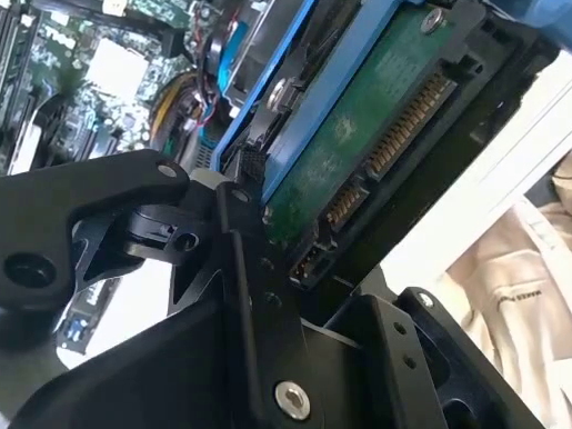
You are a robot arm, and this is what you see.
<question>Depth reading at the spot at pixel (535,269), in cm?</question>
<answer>63.3</answer>
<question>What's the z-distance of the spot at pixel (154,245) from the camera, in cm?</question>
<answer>10.2</answer>
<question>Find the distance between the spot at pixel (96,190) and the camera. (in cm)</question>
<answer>8.4</answer>
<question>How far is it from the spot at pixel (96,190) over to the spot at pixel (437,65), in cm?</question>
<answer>7.3</answer>
